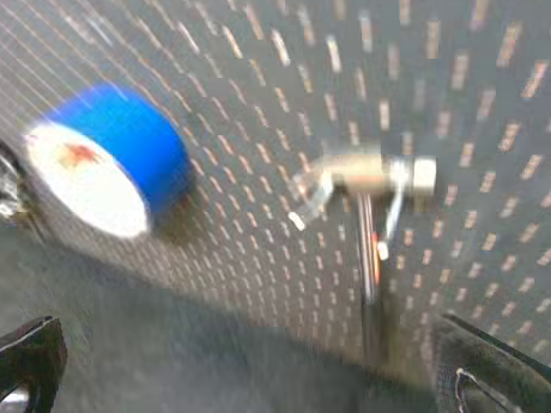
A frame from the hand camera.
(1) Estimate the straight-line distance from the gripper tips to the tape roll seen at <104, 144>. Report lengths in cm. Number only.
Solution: 16.0
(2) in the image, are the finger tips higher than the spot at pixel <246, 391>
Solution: yes
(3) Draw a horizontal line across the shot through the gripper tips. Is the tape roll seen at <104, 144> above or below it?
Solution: above
